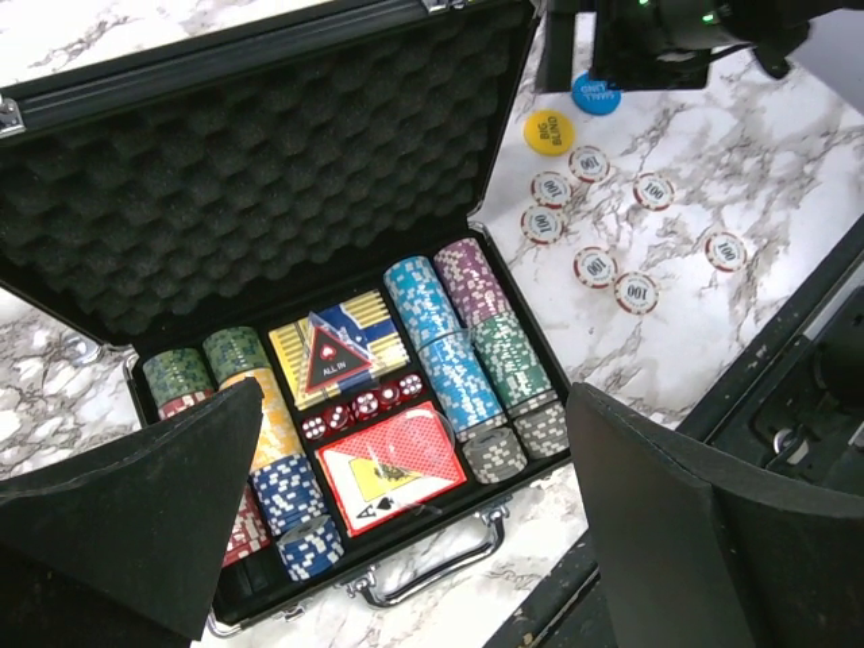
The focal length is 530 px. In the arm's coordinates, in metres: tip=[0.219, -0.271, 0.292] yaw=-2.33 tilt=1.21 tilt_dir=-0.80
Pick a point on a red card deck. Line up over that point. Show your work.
Red card deck: pixel (385, 466)
Spot straight below the gripper: (393, 469)
Offset right in the picture ≈ -0.006 m
Offset up in the picture ≈ 0.002 m
Picture right, in the arm's axes = (cos(yaw), sin(yaw)) = (cos(-2.33), sin(-2.33)) = (-0.688, -0.725)
Picture up, in the arm's axes = (-sin(yaw), cos(yaw)) = (0.725, -0.688)
Move = offset right × picture right + offset up × picture up = -0.006 × (-0.688, -0.725) + 0.002 × (0.725, -0.688) = (0.006, 0.003) m
Target = tip + move = (0.219, -0.271) + (0.006, 0.003) = (0.225, -0.268) m
Distance to move = √(0.006² + 0.003²) = 0.007 m
Already lined up (within 0.02 m)? 0.007 < 0.02, so yes
